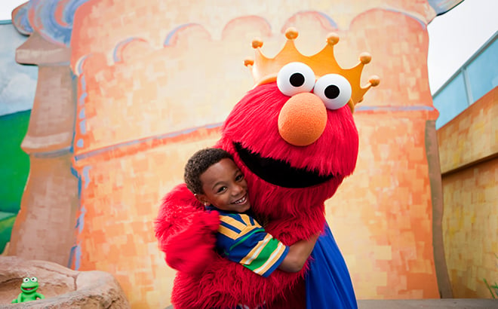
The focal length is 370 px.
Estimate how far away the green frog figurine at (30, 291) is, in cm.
187.0
